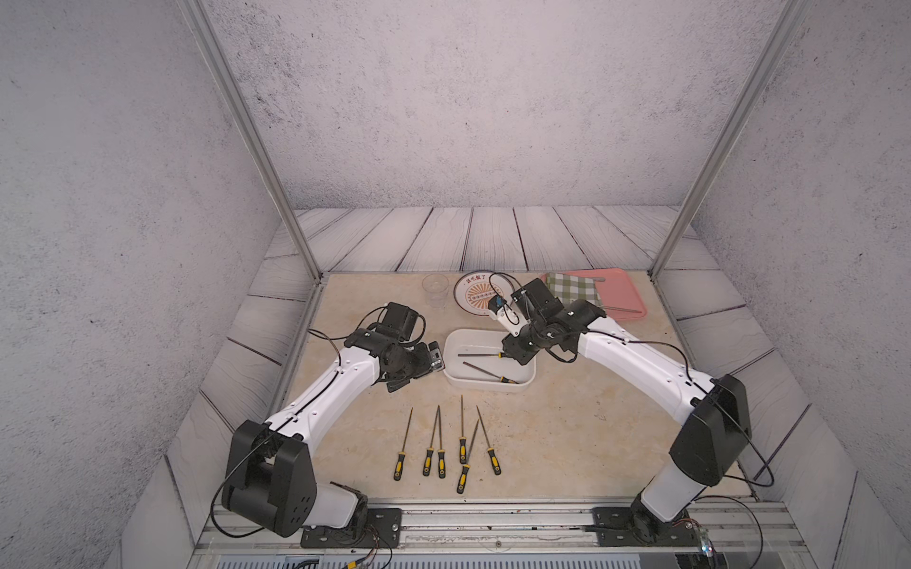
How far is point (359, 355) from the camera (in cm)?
57.2
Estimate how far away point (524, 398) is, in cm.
94.0
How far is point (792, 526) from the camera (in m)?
0.76
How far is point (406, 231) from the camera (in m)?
1.14
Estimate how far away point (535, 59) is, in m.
0.80
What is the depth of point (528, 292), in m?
0.65
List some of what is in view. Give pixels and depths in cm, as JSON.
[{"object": "clear plastic cup", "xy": [435, 287], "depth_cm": 114.9}, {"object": "aluminium front rail", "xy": [520, 529], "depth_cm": 75.9}, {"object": "leftmost yellow-black file", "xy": [399, 469], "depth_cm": 82.2}]
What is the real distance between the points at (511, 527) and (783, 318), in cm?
73.6
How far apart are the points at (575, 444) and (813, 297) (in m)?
0.57
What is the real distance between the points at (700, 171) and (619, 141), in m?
0.26
